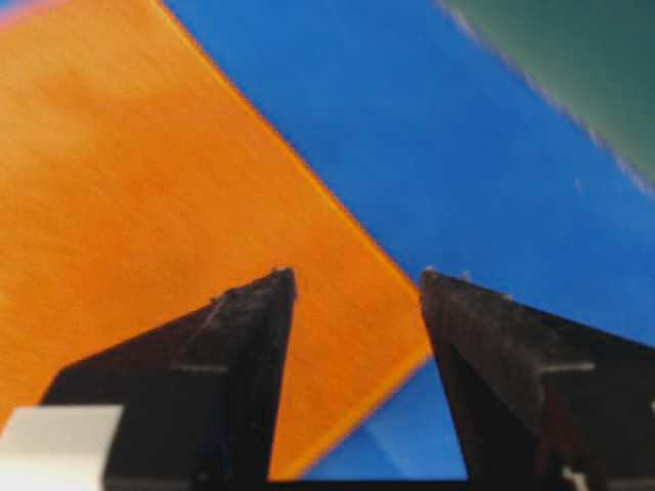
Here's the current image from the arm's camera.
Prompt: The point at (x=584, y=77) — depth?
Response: about 32.8 cm

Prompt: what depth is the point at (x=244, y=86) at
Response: about 33.5 cm

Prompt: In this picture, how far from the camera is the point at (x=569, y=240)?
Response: about 28.6 cm

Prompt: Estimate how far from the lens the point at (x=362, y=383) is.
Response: about 26.5 cm

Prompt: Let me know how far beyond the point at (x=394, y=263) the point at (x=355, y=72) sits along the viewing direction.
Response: about 4.9 cm

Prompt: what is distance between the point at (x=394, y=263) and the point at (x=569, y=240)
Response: about 7.6 cm

